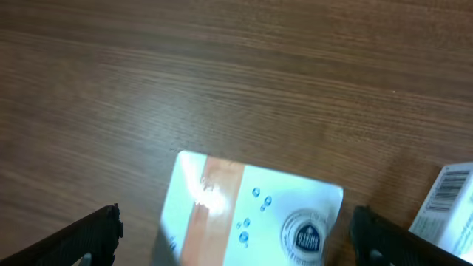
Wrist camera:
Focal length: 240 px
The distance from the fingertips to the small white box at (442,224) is 10.5 cm.
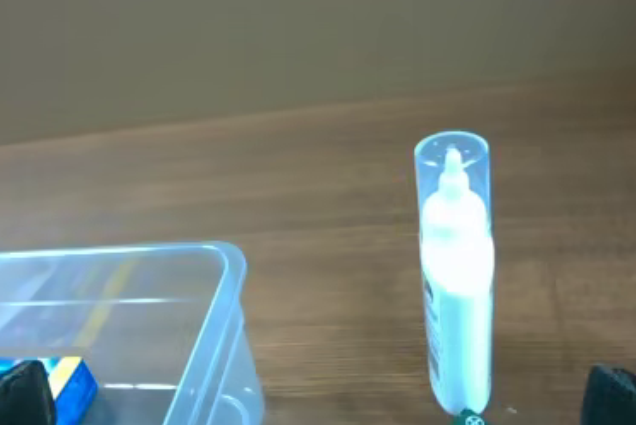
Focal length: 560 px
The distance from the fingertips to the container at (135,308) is 22.6 cm.
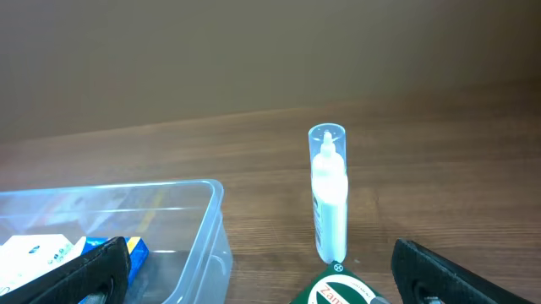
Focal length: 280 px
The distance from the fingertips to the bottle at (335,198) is 13.3 cm.
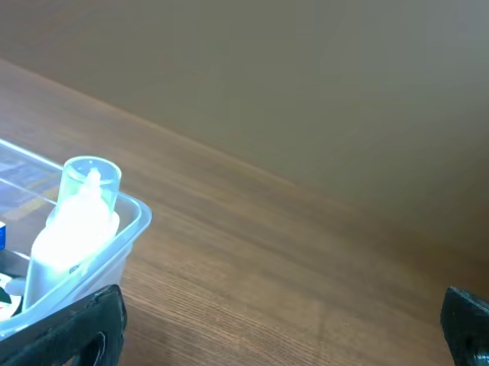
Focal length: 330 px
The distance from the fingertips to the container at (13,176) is 28.1 cm.
